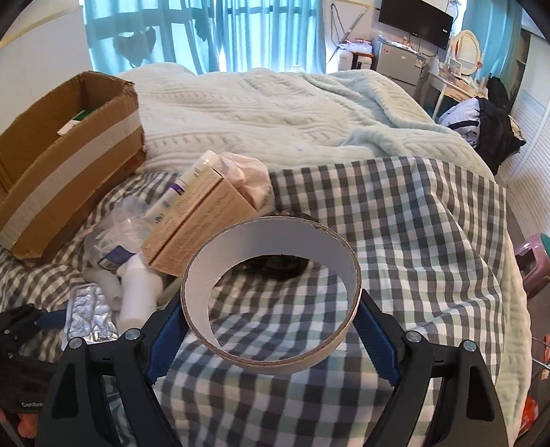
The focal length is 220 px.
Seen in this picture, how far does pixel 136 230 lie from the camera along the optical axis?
8.04 inches

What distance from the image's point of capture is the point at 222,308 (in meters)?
0.200

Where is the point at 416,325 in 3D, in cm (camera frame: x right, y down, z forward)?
(10.4, 7.4, 12.5)

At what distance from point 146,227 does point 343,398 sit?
0.230m

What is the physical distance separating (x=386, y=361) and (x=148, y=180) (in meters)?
0.336

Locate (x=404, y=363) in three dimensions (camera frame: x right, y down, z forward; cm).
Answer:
(4.5, 4.8, 5.5)

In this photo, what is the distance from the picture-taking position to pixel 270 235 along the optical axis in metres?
0.133

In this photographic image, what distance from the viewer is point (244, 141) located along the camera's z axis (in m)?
0.278

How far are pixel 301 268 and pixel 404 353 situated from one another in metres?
0.151

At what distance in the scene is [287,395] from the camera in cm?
9.4

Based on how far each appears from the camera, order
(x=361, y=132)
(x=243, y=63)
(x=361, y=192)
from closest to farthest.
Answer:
1. (x=361, y=192)
2. (x=361, y=132)
3. (x=243, y=63)

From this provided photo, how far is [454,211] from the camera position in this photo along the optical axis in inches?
6.82

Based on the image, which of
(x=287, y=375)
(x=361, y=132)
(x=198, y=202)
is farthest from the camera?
(x=361, y=132)

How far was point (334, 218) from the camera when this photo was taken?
0.227m

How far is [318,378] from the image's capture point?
9.9cm

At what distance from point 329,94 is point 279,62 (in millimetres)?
1879

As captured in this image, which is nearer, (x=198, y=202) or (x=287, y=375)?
(x=287, y=375)

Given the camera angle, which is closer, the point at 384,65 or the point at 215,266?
the point at 215,266

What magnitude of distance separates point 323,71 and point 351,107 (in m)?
1.790

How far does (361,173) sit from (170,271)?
0.707ft

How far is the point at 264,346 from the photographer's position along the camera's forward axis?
136 millimetres

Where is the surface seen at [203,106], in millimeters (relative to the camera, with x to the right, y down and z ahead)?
(-162, -266, 433)

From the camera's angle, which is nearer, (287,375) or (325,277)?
(287,375)
